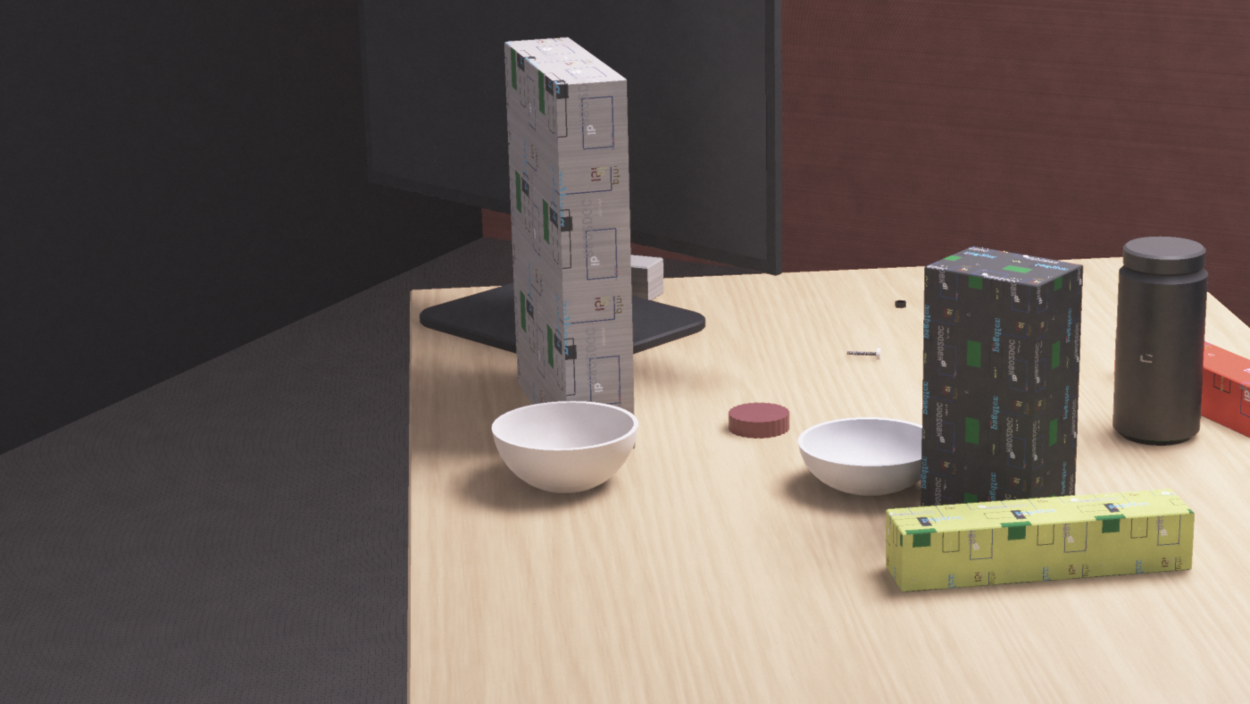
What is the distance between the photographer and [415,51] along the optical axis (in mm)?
2150

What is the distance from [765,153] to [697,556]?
0.415m

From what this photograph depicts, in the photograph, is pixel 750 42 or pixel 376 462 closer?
pixel 750 42

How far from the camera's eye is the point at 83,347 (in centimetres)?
478.5

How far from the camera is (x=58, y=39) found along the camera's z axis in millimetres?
4608

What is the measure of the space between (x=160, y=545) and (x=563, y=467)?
2.601 m

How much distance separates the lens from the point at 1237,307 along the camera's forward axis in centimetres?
519.5

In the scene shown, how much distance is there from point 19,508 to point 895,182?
7.221ft

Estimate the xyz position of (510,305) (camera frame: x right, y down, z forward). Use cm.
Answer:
(-10.3, -4.1, 212.8)

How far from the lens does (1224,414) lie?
1806mm

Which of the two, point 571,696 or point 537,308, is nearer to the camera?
point 571,696

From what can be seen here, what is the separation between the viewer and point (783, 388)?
1.922m

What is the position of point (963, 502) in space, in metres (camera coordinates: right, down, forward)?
(0.234, 0.104, 1.635)

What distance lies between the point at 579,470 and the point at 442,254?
429.6 cm

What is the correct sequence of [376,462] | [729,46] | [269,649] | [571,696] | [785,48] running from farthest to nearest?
[785,48] → [376,462] → [269,649] → [729,46] → [571,696]

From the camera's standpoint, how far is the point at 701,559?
1.584 m

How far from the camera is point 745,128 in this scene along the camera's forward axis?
1885 millimetres
